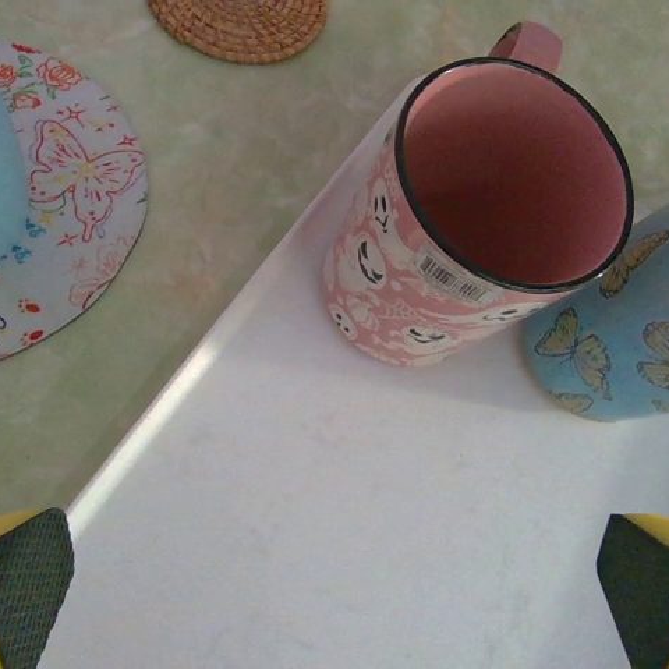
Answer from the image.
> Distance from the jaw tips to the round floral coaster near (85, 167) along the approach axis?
0.205 m.
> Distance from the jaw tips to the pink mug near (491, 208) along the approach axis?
0.180 m.
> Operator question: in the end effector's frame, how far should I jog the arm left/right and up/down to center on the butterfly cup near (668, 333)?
Right 0.128 m, then down 0.029 m.
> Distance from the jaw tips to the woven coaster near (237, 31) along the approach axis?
0.284 m.
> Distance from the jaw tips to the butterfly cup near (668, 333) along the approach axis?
0.117 m.
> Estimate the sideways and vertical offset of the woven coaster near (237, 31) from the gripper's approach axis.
Left 0.057 m, then up 0.072 m.
